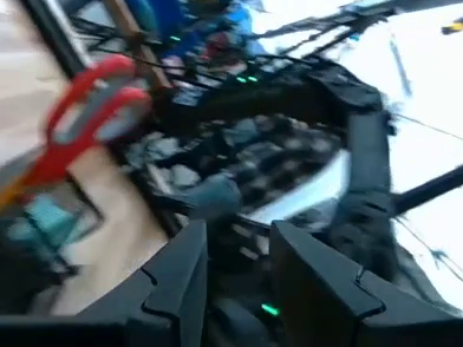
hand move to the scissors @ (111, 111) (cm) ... 7.5 to the left, 0.9 up, 15.2 forward
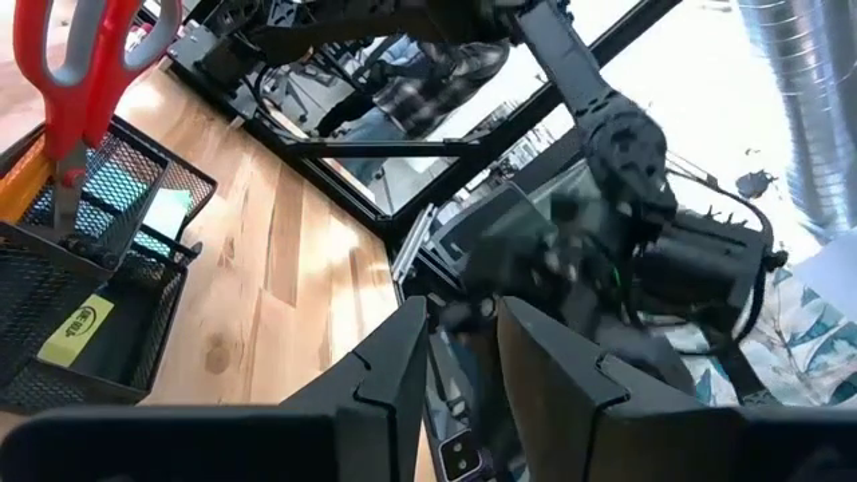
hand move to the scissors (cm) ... 16.4 to the left, 5.6 up, 10.4 forward
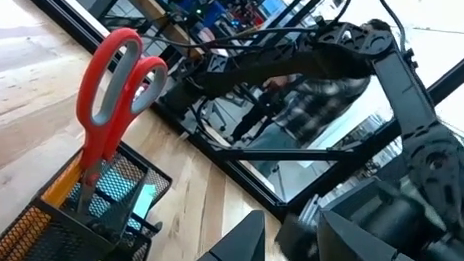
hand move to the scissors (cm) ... 12.4 to the left, 1.0 up, 12.4 forward
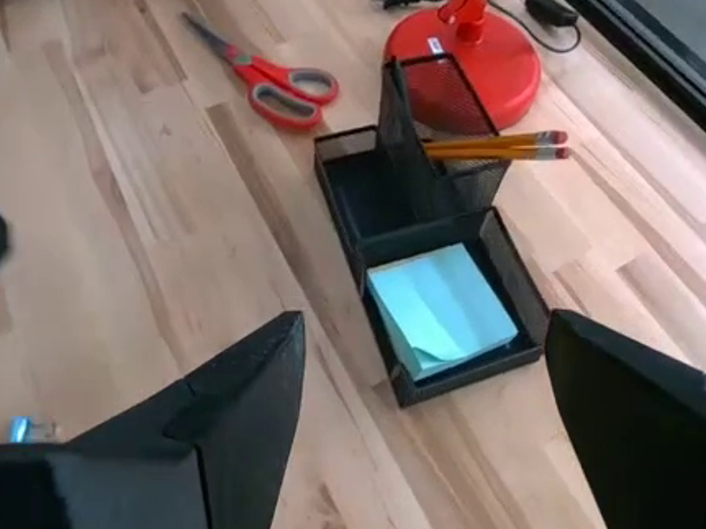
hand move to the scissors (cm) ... 9.8 to the left, 0.6 up, 38.6 forward
